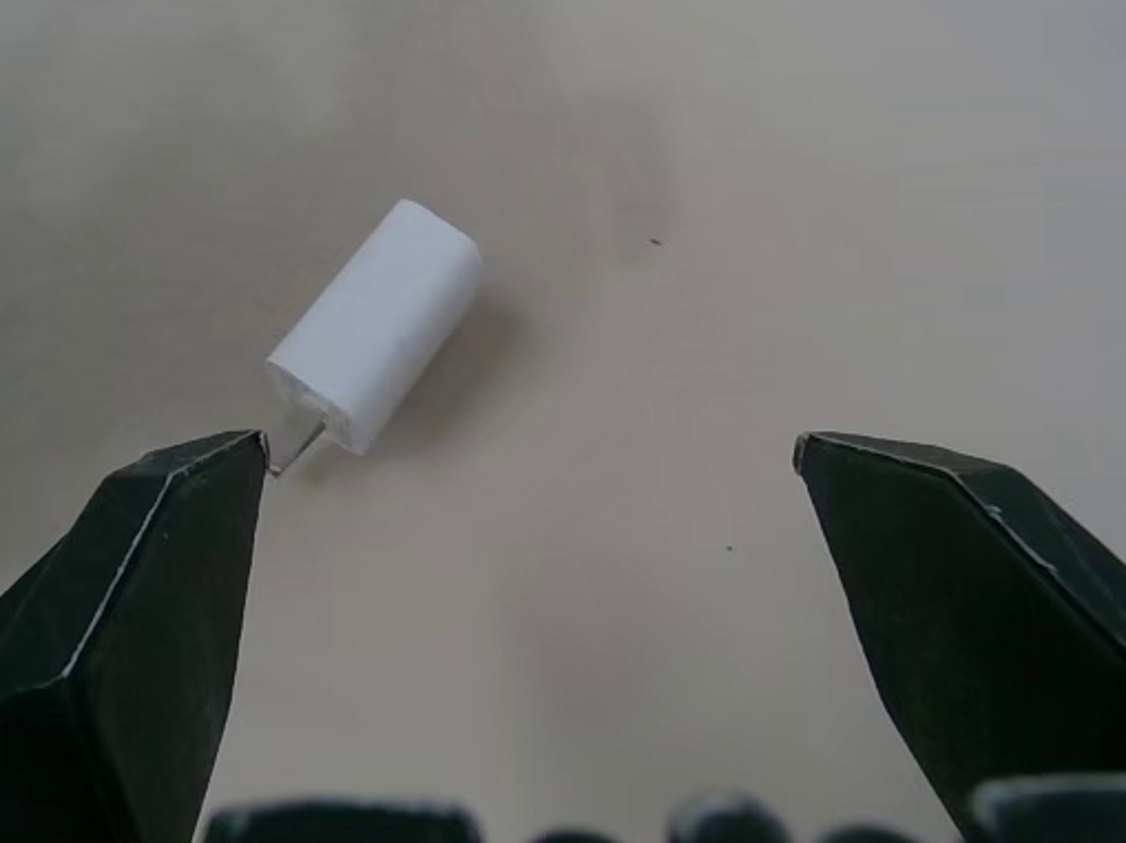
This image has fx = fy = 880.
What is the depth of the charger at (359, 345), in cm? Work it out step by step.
Actual span ≈ 2.7 cm
Edges: (308, 307), (413, 386)
Span in pixels = sqrt((413 - 308)^2 + (386 - 307)^2) = 131 px
Depth = focal length * actual span / span in pixels = 880 * 2.7 / 131 = 18.1 cm
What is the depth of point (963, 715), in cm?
7.3
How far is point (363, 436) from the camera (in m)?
0.18
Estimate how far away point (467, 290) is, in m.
0.19
